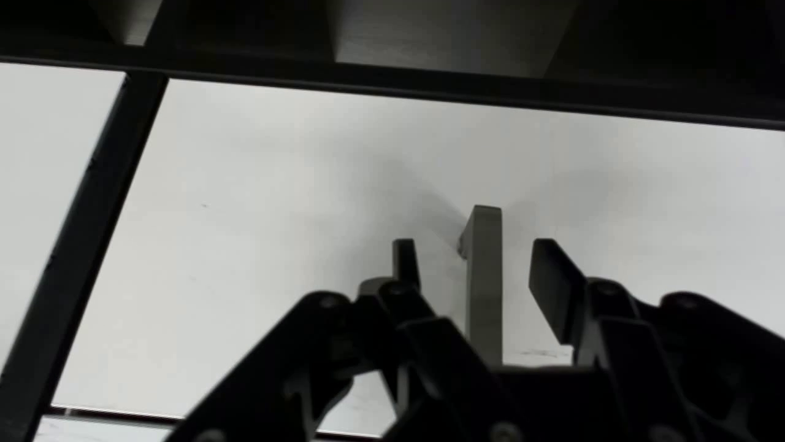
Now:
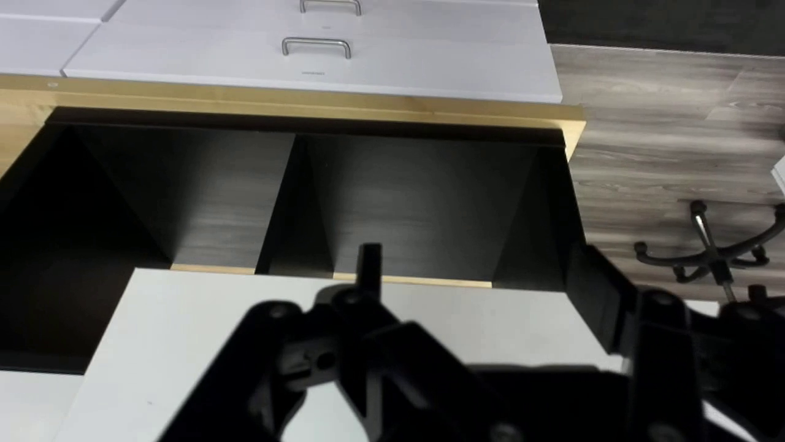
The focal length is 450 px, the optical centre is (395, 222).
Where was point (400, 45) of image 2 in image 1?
out of view
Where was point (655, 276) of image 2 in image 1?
hidden
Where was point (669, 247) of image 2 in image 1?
hidden
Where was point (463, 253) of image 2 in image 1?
[511, 34]
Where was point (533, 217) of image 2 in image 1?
out of view
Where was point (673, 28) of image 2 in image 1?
out of view
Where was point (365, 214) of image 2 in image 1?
out of view
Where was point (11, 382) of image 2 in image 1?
out of view
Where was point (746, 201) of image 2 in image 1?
out of view
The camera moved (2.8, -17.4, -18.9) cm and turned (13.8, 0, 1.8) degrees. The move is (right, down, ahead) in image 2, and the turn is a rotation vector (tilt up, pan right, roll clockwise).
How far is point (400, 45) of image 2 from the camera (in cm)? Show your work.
In image 1: out of view, so can't triangulate
Depth ~ 76.4 cm
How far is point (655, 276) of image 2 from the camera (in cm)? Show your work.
In image 1: hidden, so can't triangulate
Depth ~ 267.7 cm
